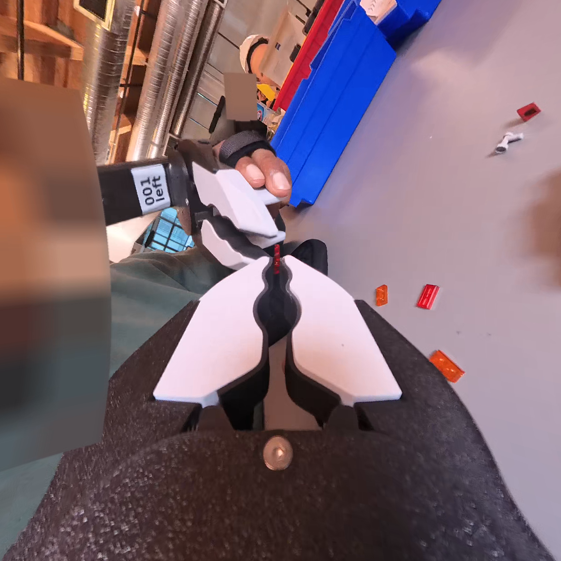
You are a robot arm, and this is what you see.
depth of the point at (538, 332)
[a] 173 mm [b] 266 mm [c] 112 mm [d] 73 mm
[c]
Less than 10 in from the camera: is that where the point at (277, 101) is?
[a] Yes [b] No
[b]
